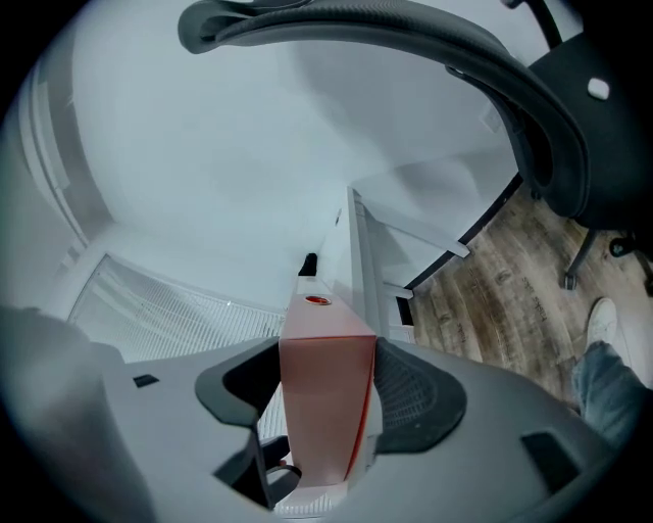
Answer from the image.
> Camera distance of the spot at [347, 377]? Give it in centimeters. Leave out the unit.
9.2
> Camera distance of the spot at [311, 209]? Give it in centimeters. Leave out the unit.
65.0
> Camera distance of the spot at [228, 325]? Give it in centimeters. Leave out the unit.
69.8
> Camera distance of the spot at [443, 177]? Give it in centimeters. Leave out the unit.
48.3
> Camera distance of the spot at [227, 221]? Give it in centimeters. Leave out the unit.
69.8
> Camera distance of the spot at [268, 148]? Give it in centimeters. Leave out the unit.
45.8
